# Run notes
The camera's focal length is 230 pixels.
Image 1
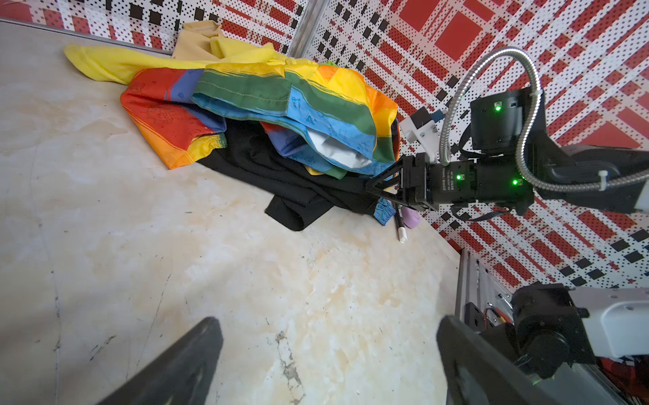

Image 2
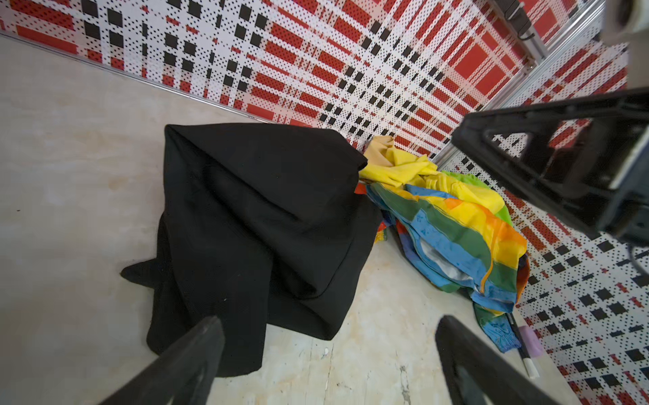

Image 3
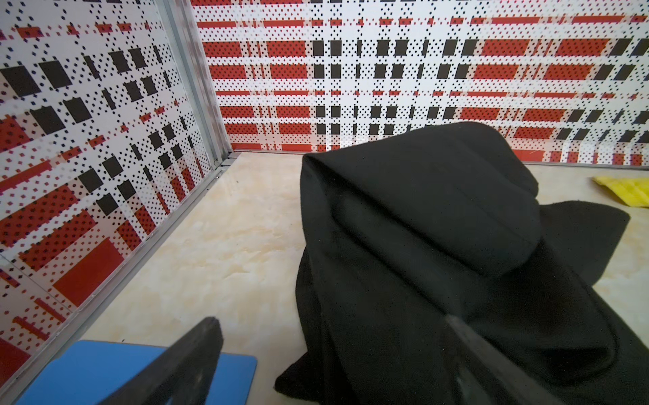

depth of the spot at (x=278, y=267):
25.2 cm
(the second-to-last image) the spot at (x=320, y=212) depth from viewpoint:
24.9 cm
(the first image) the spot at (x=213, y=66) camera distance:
30.0 cm
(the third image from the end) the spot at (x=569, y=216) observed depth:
49.6 cm
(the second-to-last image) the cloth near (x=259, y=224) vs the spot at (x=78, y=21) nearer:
the cloth near (x=259, y=224)
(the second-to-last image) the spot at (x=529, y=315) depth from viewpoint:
62.9 cm
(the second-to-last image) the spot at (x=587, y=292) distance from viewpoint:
54.5 cm
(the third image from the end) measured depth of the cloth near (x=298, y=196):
35.7 cm
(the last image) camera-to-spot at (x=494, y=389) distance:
6.3 cm
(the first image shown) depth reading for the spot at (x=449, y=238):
63.9 cm
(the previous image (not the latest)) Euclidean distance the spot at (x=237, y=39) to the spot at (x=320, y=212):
41.9 cm
